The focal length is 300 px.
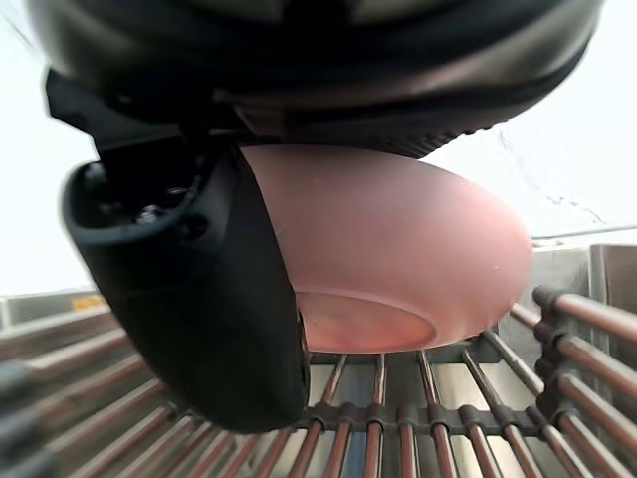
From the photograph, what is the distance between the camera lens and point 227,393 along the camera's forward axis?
0.220 feet

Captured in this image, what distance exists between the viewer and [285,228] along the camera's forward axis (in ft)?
0.259

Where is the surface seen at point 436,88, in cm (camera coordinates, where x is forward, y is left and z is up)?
(5.1, -1.9, 2.6)

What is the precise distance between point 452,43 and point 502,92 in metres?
0.017

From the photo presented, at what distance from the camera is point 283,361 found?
7.1 centimetres

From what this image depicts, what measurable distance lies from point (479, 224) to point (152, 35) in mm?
88

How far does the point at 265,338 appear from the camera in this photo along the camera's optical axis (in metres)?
0.064

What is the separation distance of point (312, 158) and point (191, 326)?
0.156 feet

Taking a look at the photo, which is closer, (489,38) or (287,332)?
(489,38)

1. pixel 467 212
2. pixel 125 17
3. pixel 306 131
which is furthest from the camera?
pixel 467 212

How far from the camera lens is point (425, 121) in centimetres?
6.0

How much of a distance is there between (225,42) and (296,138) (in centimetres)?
2.6

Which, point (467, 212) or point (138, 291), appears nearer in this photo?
point (138, 291)

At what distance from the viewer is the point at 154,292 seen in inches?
1.99

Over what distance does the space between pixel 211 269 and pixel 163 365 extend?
2.4 cm

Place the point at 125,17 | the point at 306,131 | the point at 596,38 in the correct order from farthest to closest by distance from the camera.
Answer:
the point at 596,38
the point at 306,131
the point at 125,17

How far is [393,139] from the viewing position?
69 millimetres

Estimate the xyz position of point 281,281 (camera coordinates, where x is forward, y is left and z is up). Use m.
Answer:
(0.070, 0.010, -0.009)

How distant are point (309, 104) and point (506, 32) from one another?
1.23 inches

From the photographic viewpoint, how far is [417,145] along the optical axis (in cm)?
7.3

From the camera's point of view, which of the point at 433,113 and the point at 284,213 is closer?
the point at 433,113

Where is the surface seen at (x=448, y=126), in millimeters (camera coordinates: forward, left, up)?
(62, -26, 24)

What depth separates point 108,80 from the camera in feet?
0.147
